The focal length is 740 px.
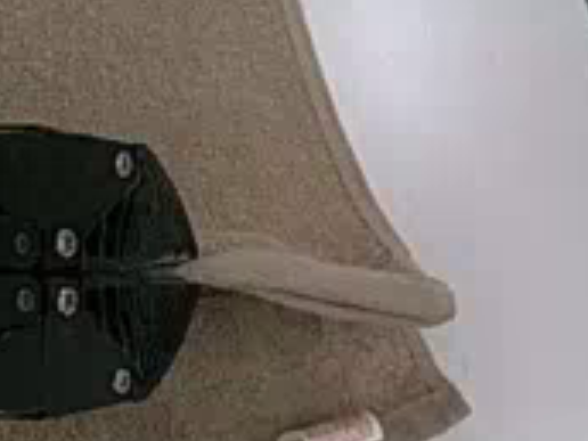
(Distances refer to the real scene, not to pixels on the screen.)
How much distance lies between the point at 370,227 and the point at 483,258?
56 millimetres

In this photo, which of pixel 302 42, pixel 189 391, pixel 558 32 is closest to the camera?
pixel 189 391

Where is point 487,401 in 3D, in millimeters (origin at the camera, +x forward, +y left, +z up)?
(288, -78, -73)

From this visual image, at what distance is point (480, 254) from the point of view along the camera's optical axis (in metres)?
0.322

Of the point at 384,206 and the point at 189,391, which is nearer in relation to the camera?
the point at 189,391

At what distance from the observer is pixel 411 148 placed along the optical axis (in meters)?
0.336

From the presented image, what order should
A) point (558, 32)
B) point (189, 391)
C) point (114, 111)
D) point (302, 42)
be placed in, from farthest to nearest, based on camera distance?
point (558, 32) → point (302, 42) → point (114, 111) → point (189, 391)

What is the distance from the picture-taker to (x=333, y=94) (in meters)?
0.335

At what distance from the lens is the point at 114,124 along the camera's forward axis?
0.982ft

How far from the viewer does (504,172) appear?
1.143ft

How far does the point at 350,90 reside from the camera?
339 millimetres

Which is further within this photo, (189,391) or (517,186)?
(517,186)

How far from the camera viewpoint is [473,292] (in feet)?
1.020

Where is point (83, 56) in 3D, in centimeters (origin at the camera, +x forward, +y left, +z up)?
(30.6, 7.7, 6.1)

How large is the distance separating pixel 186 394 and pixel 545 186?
0.202 m

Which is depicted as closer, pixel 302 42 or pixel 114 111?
pixel 114 111

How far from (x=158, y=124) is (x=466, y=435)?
0.555 feet

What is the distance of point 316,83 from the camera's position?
0.332m

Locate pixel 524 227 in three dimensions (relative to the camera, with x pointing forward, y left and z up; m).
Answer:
(0.337, -0.108, -0.003)

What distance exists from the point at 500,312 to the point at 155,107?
0.163m

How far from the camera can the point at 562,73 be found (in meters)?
0.397

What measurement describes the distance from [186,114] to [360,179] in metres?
0.074

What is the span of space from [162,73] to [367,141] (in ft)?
0.287
